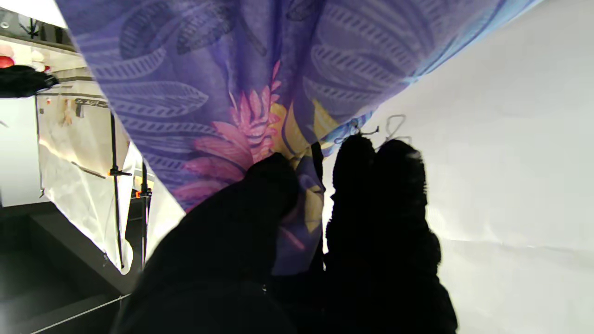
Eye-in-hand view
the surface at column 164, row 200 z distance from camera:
875 mm.
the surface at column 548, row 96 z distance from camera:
332 mm.
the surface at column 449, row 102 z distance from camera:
386 mm.
